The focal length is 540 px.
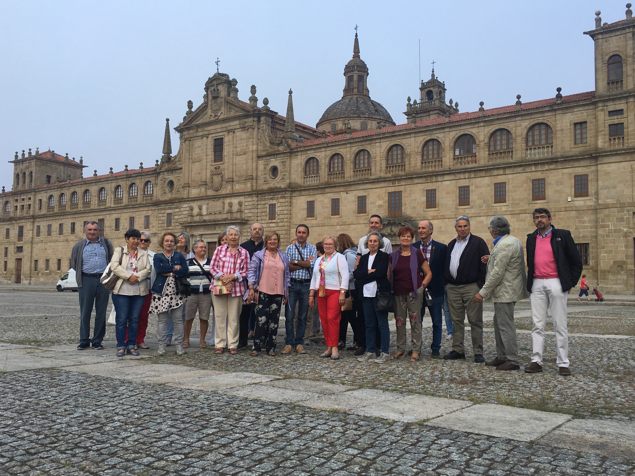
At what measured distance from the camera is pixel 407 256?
7.89 m

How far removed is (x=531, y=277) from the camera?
694cm

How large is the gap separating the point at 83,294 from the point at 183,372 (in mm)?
3208

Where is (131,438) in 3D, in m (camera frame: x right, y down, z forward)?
(-1.33, 1.44, 3.88)

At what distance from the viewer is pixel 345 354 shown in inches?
337

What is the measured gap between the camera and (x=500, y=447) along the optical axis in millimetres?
3607

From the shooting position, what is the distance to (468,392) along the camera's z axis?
545 cm

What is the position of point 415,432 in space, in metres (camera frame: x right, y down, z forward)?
(0.72, 1.44, 3.94)

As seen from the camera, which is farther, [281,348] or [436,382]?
[281,348]

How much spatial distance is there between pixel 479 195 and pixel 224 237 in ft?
85.5

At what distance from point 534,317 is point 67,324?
10607 millimetres

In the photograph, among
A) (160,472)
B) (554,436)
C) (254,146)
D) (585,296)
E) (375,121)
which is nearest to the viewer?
(160,472)

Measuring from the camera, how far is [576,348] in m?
8.72

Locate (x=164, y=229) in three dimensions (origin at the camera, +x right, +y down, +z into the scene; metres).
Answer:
(-13.73, -0.80, 48.55)

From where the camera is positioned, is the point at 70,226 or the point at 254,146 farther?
the point at 70,226

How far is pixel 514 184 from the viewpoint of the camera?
104ft

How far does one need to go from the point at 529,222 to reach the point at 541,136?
16.8 feet

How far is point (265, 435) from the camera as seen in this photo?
388cm

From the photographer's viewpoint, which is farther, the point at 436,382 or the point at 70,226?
the point at 70,226

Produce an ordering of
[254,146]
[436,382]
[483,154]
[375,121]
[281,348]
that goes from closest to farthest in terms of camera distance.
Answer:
[436,382] < [281,348] < [483,154] < [254,146] < [375,121]

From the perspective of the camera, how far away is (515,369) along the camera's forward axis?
6.84 metres

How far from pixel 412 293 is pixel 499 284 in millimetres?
1274

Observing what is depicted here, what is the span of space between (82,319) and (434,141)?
2939 centimetres
